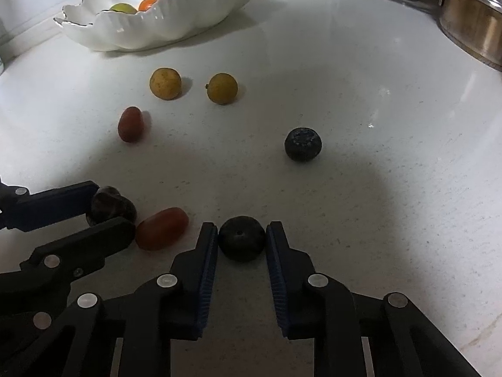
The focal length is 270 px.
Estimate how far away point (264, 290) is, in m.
0.112
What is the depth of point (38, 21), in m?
0.385
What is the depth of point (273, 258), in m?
0.096
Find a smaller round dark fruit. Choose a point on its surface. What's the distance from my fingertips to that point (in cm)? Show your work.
Where the fingertips would meet: at (243, 231), depth ≈ 12.9 cm
Smaller round dark fruit: at (241, 236), depth ≈ 11.5 cm
Forward = object depth - fingertip depth = 11.5 - 12.9 = -1.4 cm
Right of the fingertips ≈ -0.1 cm
Down from the fingertips ≈ -0.2 cm
Straight-line distance = sqrt(forward^2 + right^2 + down^2) = sqrt((-1.4)^2 + (-0.1)^2 + (-0.2)^2) = 1.4 cm
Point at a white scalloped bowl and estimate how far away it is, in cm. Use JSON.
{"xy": [115, 29], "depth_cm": 21.5}
